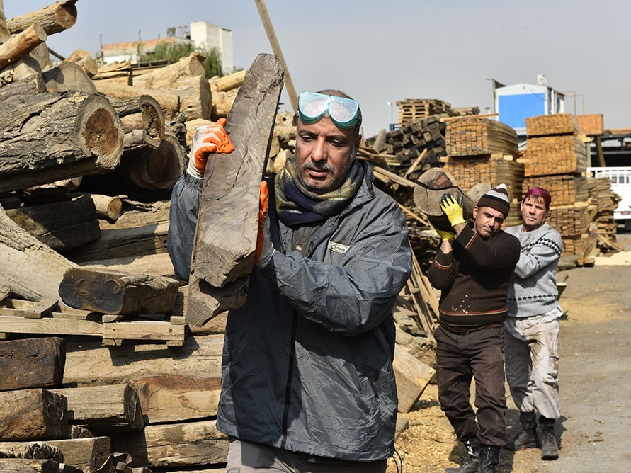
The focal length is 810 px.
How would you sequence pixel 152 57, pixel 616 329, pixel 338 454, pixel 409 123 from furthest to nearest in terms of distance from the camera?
pixel 152 57 → pixel 409 123 → pixel 616 329 → pixel 338 454

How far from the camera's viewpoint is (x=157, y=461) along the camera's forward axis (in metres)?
4.85

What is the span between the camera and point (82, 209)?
21.7 ft

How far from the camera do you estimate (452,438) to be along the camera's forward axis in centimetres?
665

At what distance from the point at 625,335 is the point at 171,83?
23.0 feet

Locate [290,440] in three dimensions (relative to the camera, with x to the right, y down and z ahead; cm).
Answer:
(-9, 70, 278)

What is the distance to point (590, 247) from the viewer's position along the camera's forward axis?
61.6ft

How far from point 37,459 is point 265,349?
1304 mm

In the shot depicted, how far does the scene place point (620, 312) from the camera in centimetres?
1250

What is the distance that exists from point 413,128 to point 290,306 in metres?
14.6

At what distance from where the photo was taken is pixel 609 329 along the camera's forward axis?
1123 centimetres

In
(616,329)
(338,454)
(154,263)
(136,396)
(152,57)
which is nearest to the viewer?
(338,454)

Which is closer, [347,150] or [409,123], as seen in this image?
[347,150]

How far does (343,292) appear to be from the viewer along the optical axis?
8.59ft

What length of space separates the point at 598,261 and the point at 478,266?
1427cm

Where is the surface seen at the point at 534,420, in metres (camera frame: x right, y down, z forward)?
(1.76, 1.48, 6.52)

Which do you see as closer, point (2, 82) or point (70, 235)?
point (70, 235)

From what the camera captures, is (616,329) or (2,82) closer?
(2,82)

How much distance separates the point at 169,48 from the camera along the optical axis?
53.6m

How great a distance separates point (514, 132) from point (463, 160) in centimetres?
189

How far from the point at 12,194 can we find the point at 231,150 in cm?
486

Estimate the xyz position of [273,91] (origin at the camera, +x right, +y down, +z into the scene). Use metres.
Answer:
(-0.16, -0.53, 2.98)

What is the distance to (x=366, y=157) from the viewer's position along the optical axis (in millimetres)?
10608
